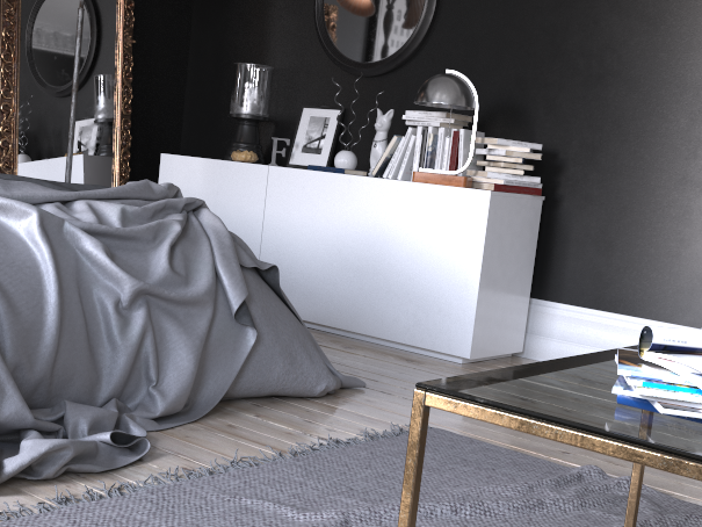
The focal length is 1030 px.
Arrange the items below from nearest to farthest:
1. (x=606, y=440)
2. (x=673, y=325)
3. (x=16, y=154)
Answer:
(x=606, y=440)
(x=673, y=325)
(x=16, y=154)

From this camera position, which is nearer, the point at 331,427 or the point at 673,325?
the point at 331,427

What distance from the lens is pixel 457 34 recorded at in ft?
19.5

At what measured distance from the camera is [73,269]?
337 cm

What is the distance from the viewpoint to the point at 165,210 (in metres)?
3.93

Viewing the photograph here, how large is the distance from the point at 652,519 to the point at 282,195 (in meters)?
3.38

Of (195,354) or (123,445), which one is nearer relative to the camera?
(123,445)

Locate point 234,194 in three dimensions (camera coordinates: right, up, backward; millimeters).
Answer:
(-689, 409, -6100)

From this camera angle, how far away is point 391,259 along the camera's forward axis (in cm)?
541

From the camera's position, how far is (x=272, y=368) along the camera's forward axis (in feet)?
12.8

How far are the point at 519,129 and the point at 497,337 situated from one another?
119 cm

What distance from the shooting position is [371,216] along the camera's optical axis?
549 cm

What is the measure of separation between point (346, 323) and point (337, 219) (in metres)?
0.57

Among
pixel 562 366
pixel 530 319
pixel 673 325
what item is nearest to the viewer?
pixel 562 366

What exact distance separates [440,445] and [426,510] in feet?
2.55

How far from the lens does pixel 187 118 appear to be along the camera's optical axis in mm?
7283

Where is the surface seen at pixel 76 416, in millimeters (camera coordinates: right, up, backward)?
(-830, -461, -3078)

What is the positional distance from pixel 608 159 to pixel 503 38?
94 centimetres

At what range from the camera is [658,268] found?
17.1ft

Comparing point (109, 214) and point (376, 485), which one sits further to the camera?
point (109, 214)

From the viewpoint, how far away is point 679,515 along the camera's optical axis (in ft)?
9.83

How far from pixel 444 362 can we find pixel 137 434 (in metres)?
2.31

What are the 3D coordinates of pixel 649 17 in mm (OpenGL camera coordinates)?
(1499, 1234, -5246)
